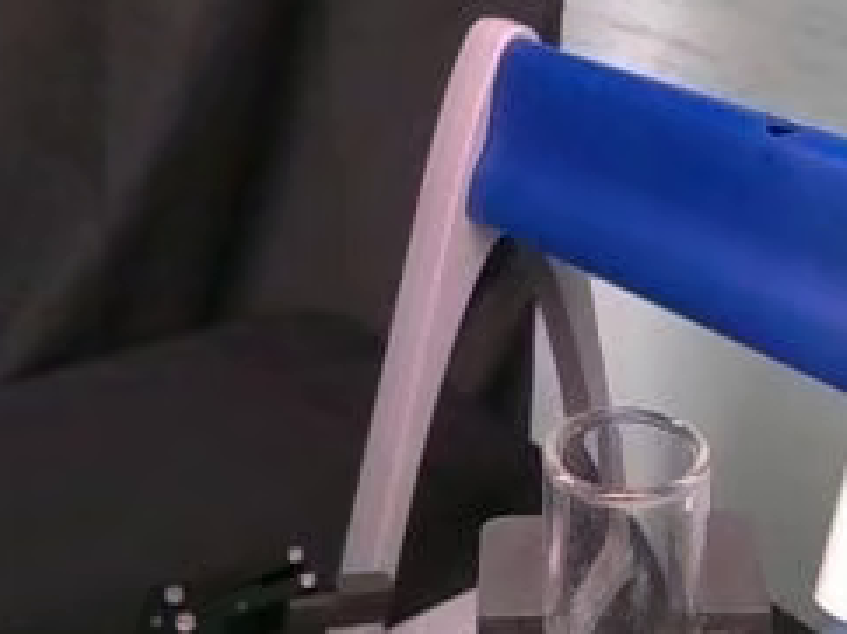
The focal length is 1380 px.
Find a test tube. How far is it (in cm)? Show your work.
Location: (603, 446)
Edges: (547, 623), (698, 623)
Size in pixels = 698 - 547 = 151 px
Actual size ~ 1.5 cm
Distance from the camera = focal length * actual size / size in pixels = 1380 * 1.5 / 151 = 13.7 cm
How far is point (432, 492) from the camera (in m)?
0.72
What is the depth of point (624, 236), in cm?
46.7
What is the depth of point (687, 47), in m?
1.03
